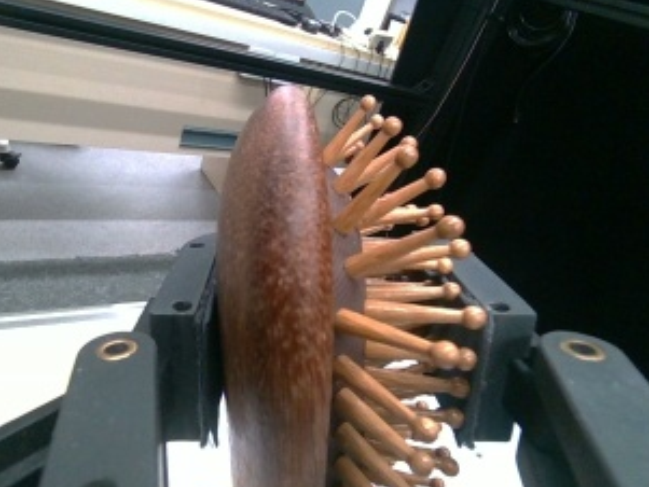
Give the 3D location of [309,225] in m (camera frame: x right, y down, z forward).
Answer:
(-0.003, -0.003, 0.073)

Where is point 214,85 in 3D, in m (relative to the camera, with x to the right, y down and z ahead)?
(-0.311, -0.447, 1.284)

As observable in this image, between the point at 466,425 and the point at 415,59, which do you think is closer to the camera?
the point at 466,425

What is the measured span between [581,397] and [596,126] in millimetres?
1301

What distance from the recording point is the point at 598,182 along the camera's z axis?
118.7 cm

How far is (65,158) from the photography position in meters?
1.689

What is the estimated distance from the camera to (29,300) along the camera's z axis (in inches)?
43.46

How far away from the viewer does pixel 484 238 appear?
4.672 feet

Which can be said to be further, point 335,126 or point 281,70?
point 335,126

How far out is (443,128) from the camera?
1.318 m

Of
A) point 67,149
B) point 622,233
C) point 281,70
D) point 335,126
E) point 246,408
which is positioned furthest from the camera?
point 67,149

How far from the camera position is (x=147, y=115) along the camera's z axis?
124.1 centimetres

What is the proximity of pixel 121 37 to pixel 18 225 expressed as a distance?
0.808 meters

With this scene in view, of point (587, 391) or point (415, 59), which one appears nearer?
point (587, 391)

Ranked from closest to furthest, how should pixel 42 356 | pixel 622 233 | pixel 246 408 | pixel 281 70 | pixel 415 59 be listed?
pixel 246 408 < pixel 42 356 < pixel 281 70 < pixel 622 233 < pixel 415 59

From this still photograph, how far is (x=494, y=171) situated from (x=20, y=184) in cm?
150.4

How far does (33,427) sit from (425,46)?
1332 millimetres

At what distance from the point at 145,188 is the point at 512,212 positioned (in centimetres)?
126.2

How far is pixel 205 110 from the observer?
1.319m

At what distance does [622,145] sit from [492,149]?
32.4 centimetres

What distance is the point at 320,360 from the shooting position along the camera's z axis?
70 millimetres

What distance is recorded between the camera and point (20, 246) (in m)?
1.236

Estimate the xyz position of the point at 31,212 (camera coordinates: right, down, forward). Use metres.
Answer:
(-0.922, -0.099, 1.368)
